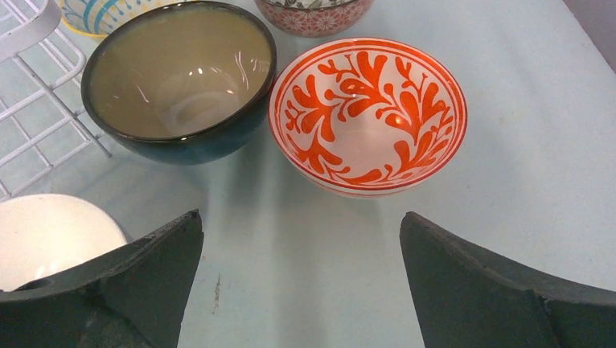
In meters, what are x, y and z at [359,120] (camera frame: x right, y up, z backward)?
(0.037, 0.039, -0.251)

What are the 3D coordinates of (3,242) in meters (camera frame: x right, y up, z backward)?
(-0.162, -0.036, -0.180)

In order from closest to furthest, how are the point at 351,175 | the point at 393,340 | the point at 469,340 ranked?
the point at 469,340, the point at 393,340, the point at 351,175

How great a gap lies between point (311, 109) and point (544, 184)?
167 millimetres

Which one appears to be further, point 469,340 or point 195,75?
point 195,75

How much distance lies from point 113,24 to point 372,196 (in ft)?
0.956

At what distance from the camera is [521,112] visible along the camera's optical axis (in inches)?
10.54

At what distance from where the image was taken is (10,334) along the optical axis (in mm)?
51

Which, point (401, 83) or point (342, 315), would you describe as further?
point (401, 83)

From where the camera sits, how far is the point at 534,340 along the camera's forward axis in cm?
6.3

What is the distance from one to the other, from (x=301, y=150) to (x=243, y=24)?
0.099 m

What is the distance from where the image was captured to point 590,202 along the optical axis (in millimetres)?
228

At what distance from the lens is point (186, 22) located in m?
0.245

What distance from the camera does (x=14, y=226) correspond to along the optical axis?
0.588ft

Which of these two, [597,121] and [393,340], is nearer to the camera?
[393,340]

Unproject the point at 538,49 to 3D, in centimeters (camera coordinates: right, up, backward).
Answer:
(19.9, 10.8, -30.1)

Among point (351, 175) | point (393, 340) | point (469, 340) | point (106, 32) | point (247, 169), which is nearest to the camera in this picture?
point (469, 340)

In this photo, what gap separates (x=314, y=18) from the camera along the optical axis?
0.264m

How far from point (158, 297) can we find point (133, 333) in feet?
0.054

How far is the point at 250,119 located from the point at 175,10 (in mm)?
108

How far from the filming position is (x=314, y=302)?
204 millimetres

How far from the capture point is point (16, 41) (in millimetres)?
164

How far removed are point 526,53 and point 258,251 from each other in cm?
27.8
